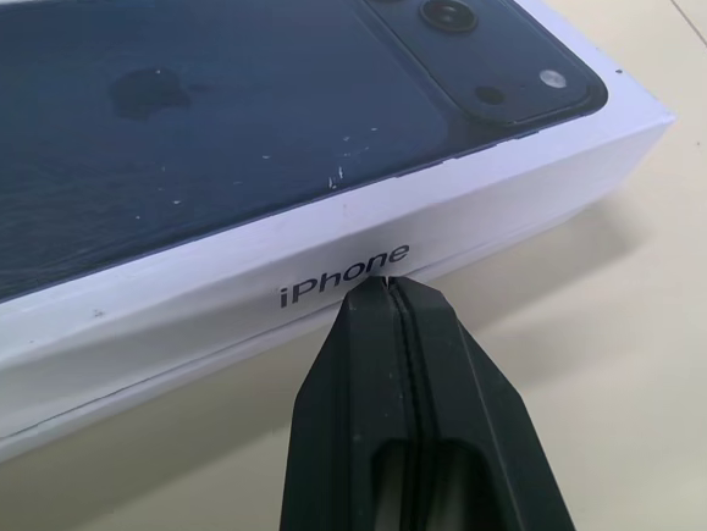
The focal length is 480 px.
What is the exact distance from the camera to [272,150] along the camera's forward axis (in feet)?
0.293

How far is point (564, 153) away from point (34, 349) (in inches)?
3.93

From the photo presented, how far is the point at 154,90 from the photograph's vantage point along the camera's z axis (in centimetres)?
9.5

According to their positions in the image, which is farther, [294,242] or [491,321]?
[491,321]

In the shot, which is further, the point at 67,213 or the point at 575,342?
the point at 575,342

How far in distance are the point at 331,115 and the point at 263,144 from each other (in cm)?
1.6

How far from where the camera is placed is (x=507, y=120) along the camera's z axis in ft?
0.333

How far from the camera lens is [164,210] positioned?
0.262ft

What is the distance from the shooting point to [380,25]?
0.377 ft

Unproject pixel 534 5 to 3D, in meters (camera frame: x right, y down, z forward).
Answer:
(0.048, -0.070, 0.128)

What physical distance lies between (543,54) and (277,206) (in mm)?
80

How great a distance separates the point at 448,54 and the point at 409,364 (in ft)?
0.256

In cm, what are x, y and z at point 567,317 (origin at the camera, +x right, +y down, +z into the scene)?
(5.9, 1.4, 13.3)

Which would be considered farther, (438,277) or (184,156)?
(438,277)

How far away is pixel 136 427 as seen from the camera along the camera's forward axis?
9.9 centimetres

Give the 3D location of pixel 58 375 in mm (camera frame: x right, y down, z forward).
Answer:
(-46, 17, 74)

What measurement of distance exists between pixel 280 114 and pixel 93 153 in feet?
0.115

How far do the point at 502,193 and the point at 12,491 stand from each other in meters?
0.112

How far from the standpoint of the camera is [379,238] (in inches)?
3.45

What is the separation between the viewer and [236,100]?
95mm

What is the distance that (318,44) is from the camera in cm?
10.8
